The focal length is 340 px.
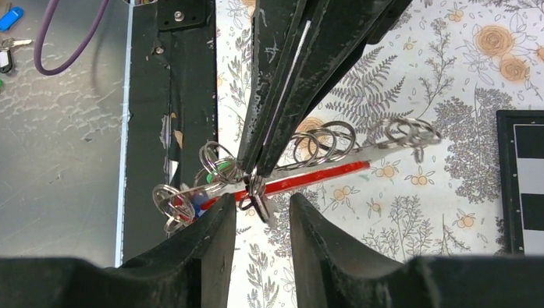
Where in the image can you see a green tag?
[221, 172]

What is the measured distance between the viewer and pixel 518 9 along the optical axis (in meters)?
0.402

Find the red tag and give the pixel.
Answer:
(320, 174)

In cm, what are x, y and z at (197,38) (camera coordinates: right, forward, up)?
(-10.2, 46.0, 15.8)

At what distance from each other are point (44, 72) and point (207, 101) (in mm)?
200

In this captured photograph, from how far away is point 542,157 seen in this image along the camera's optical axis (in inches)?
13.43

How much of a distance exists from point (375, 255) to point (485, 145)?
359mm

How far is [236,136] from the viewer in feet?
1.372

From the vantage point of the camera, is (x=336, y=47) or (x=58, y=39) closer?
(x=336, y=47)

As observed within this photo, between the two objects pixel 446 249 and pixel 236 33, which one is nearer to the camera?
pixel 446 249

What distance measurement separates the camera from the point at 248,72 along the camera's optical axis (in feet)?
1.431

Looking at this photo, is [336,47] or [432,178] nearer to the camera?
[336,47]

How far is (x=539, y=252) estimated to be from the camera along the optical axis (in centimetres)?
32.2

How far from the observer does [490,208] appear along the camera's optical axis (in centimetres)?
35.6

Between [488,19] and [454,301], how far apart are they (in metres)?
0.476

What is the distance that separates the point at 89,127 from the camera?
1.480 feet

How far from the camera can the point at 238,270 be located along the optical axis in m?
0.380

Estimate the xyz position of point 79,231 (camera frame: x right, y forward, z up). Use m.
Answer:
(-0.244, 0.417, -0.099)

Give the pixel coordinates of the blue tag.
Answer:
(197, 203)

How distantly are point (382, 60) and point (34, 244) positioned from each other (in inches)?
19.55
